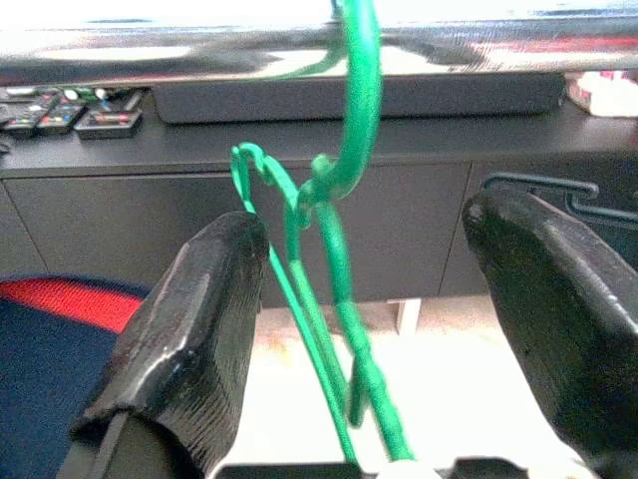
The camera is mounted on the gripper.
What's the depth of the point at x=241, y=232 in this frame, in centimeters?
approximately 8.3cm
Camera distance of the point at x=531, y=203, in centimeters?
approximately 8.2cm
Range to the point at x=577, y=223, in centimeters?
approximately 7.4cm
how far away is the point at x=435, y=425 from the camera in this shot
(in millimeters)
approximately 894mm
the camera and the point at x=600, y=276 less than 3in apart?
yep
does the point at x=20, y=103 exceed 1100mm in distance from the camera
nope
